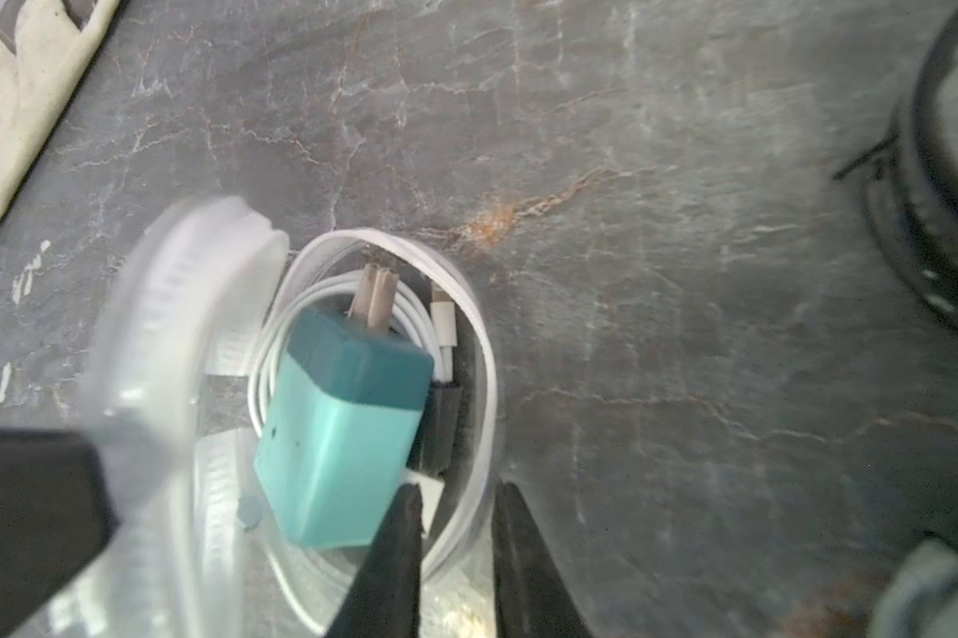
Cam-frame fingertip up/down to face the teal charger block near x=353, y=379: up
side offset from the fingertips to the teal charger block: left 0.024 m
